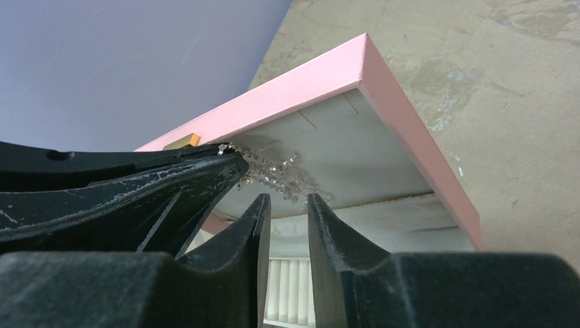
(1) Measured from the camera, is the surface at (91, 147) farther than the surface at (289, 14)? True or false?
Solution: False
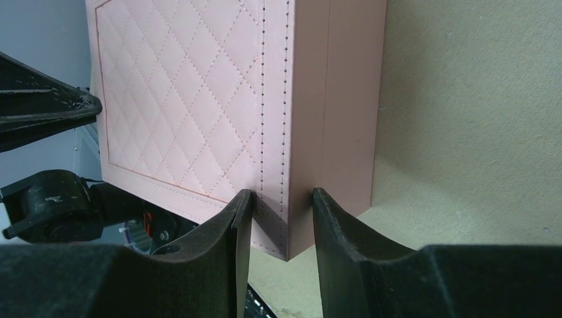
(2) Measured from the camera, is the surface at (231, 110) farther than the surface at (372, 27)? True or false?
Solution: False
